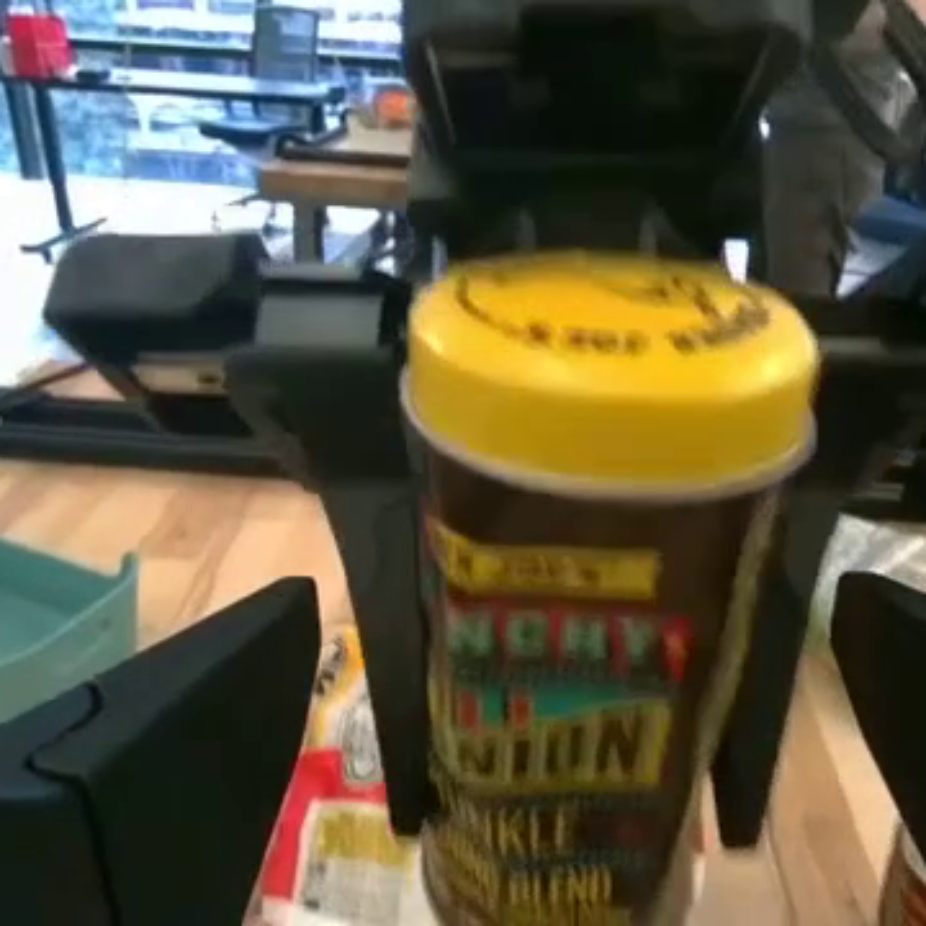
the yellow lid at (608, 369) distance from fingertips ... 40 mm
